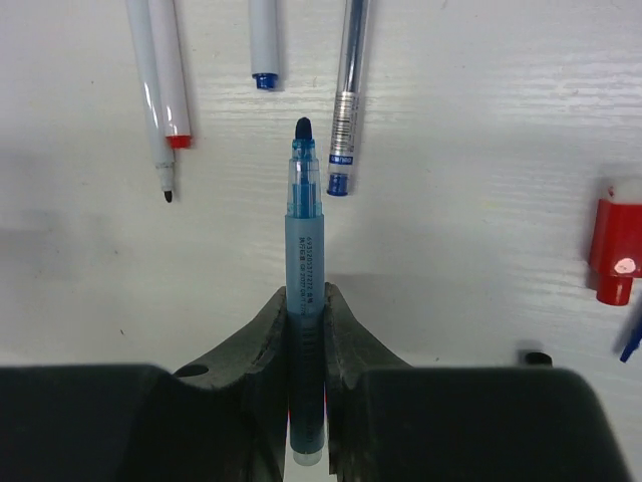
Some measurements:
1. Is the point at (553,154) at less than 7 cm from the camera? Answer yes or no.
no
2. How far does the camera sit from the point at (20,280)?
22.5 cm
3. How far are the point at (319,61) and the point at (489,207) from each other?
8.2 cm
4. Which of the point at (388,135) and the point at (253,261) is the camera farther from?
the point at (253,261)
